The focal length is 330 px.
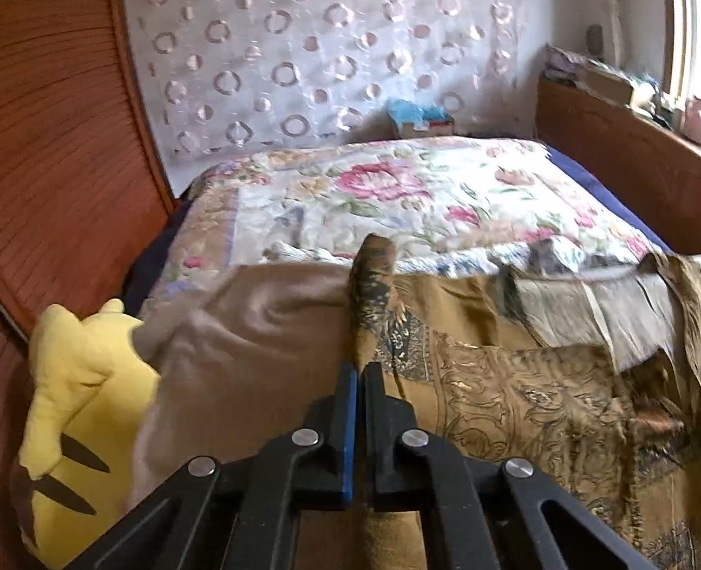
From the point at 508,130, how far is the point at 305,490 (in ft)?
7.117

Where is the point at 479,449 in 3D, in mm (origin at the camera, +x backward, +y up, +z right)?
(-123, -70, 55)

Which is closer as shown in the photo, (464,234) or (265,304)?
(265,304)

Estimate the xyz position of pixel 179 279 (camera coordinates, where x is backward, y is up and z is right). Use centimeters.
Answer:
(-57.9, 1.1, -32.3)

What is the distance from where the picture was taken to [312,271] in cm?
20.0

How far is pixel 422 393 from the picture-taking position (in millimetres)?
136

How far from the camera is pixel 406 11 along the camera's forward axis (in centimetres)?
127.0

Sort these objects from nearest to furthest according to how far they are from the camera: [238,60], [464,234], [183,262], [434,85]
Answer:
[183,262]
[464,234]
[238,60]
[434,85]

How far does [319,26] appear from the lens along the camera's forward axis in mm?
1295

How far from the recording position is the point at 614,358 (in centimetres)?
16.6

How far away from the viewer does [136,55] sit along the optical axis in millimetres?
1177

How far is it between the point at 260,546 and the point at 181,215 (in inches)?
39.49

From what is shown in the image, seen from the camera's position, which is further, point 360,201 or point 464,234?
point 360,201

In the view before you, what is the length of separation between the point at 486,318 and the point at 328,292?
10.0 cm

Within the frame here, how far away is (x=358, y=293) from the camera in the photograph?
0.147 metres

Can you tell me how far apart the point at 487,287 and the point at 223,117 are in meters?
1.779

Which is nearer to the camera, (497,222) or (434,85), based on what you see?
(497,222)

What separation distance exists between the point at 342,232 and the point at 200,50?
141.2cm

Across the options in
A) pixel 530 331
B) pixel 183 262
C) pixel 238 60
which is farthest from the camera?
pixel 238 60

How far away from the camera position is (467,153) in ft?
3.511

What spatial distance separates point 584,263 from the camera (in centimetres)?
59.3

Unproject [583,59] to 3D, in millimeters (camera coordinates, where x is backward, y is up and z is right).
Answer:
(-1135, 1198, 1207)

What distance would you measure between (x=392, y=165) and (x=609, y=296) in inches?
35.97
